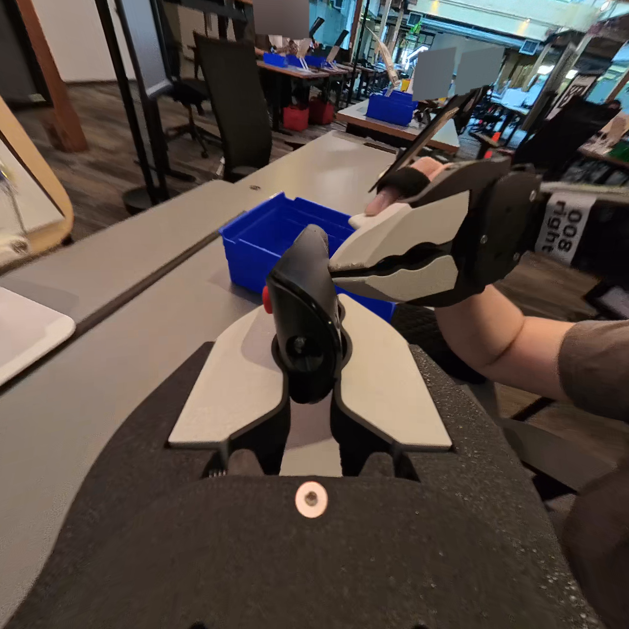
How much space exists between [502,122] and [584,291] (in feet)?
13.22

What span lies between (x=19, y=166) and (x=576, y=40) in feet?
24.91

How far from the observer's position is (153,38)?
697mm

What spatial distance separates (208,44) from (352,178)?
70.2 centimetres

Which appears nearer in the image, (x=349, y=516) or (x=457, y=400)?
(x=349, y=516)

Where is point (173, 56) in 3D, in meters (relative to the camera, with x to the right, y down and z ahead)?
(-1.246, -2.283, 2.332)

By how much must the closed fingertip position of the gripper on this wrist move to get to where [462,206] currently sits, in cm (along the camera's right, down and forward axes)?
(8.8, -5.6, 1.2)

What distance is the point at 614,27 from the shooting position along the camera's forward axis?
4224mm

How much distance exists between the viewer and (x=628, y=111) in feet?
12.52

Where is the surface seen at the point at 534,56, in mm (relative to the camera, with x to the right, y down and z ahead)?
(3922, -4600, 4711)

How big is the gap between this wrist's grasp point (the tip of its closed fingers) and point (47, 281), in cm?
47.8

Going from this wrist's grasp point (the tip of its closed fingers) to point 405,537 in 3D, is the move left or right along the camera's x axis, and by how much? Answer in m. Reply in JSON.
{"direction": "right", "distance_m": 0.016}

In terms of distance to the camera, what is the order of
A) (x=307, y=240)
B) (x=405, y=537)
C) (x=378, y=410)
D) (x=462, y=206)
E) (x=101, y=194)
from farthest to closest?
(x=101, y=194)
(x=462, y=206)
(x=307, y=240)
(x=378, y=410)
(x=405, y=537)

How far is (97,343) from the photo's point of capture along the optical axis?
345 mm

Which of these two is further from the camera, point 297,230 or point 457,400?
point 297,230

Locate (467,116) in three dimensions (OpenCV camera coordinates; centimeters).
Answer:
(206.6, -267.1, 356.0)

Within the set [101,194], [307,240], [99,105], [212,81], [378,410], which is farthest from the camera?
[99,105]

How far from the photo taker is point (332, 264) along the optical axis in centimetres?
15.1

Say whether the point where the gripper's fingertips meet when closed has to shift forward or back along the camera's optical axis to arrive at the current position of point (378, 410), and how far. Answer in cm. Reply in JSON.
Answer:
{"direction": "back", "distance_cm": 7.3}

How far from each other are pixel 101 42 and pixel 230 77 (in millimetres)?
4692

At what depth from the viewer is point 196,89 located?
2342mm

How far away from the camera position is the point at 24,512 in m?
0.23

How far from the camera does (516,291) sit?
2.02m

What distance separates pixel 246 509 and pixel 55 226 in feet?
1.25

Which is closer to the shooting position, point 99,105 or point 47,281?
point 47,281

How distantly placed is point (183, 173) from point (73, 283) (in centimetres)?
229.9

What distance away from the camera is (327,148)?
4.309 ft
